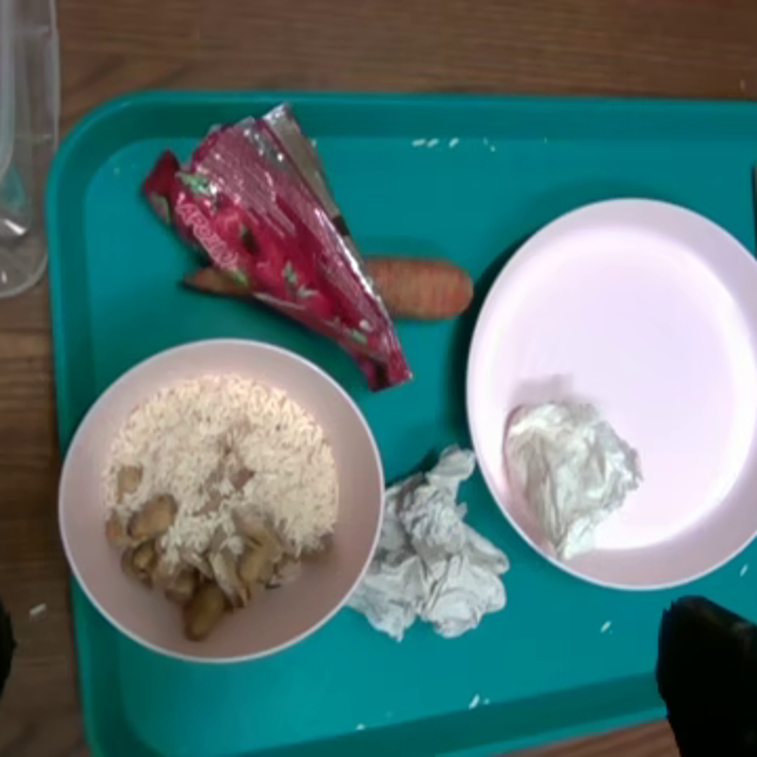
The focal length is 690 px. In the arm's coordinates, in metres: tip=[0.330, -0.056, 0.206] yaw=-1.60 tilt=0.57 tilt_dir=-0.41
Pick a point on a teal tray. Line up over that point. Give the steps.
Teal tray: pixel (541, 680)
Going straight down, the gripper lands at: (229, 493)
Offset right in the image ≈ 0.153 m
Offset up in the image ≈ -0.095 m
Image right, in the arm's axes = (cos(yaw), sin(yaw)) = (cos(-1.60), sin(-1.60)) = (-0.029, -1.000)
Image up, in the arm's axes = (-sin(yaw), cos(yaw)) = (1.000, -0.029)
Move = offset right × image right + offset up × image up = 0.153 × (-0.029, -1.000) + (-0.095) × (1.000, -0.029) = (-0.099, -0.150) m
Goal = tip + move = (0.330, -0.056) + (-0.099, -0.150) = (0.231, -0.206) m
Length of the move = √((-0.099)² + (-0.150)²) = 0.180 m
Lined up before the move (within 0.02 m)? 0.180 ≥ 0.02, so no
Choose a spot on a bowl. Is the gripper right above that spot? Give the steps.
Bowl: pixel (289, 610)
Going straight down, the gripper lands at: (229, 493)
Offset right in the image ≈ 0.024 m
Offset up in the image ≈ -0.046 m
Image right, in the arm's axes = (cos(yaw), sin(yaw)) = (cos(-1.60), sin(-1.60)) = (-0.029, -1.000)
Image up, in the arm's axes = (-sin(yaw), cos(yaw)) = (1.000, -0.029)
Move = offset right × image right + offset up × image up = 0.024 × (-0.029, -1.000) + (-0.046) × (1.000, -0.029) = (-0.047, -0.023) m
Goal = tip + move = (0.330, -0.056) + (-0.047, -0.023) = (0.283, -0.079) m
Length of the move = √((-0.047)² + (-0.023)²) = 0.052 m
Lined up (within 0.02 m)? 0.052 ≥ 0.02, so no
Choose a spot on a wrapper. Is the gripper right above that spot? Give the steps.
Wrapper: pixel (247, 207)
Going straight down, the gripper lands at: (229, 493)
Offset right in the image ≈ 0.004 m
Offset up in the image ≈ 0.115 m
Image right, in the arm's axes = (cos(yaw), sin(yaw)) = (cos(-1.60), sin(-1.60)) = (-0.029, -1.000)
Image up, in the arm's axes = (-sin(yaw), cos(yaw)) = (1.000, -0.029)
Move = offset right × image right + offset up × image up = 0.004 × (-0.029, -1.000) + 0.115 × (1.000, -0.029) = (0.115, -0.007) m
Goal = tip + move = (0.330, -0.056) + (0.115, -0.007) = (0.445, -0.063) m
Length of the move = √(0.115² + (-0.007)²) = 0.115 m
Lined up (within 0.02 m)? 0.115 ≥ 0.02, so no
